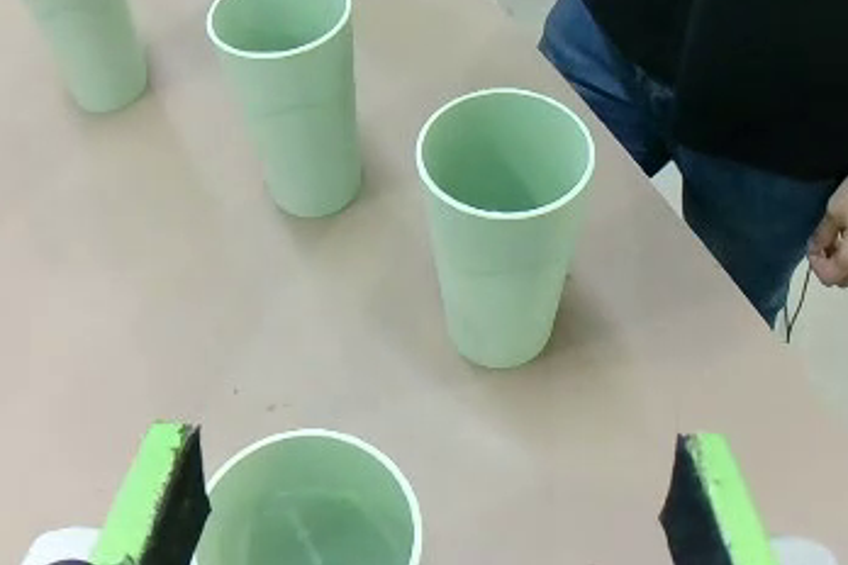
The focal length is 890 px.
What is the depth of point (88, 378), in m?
0.583
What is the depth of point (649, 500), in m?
0.437
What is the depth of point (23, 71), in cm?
85.2
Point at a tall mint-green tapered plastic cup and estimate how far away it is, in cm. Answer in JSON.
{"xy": [508, 159], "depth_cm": 49.5}
